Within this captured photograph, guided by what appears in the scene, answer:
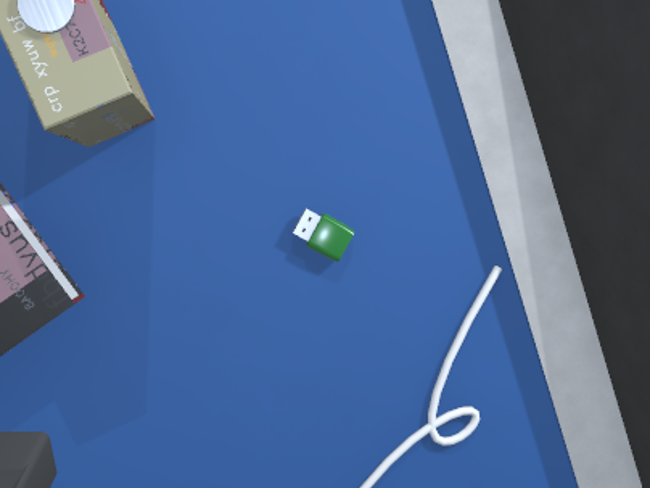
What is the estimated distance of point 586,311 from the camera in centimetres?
106.7

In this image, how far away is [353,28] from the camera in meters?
0.351

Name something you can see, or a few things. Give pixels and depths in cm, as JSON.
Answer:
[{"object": "plug", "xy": [324, 234], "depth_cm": 34.7}, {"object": "coin", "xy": [45, 4], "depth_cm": 24.7}, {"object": "box", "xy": [69, 57], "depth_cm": 25.1}]

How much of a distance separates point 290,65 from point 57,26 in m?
0.129

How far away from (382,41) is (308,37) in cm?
3.8

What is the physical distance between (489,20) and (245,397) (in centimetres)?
82.7

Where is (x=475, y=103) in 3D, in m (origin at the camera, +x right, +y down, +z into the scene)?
(0.220, -0.205, 1.023)

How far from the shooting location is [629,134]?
0.820 m

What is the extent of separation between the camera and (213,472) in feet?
1.165

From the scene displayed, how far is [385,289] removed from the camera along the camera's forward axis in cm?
36.2

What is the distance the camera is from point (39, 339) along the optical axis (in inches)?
13.33

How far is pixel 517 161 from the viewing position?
3.403 ft

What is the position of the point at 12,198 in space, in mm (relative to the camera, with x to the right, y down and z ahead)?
(-153, -22, 332)

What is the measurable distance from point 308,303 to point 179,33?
0.150 meters

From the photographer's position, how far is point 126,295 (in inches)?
13.52
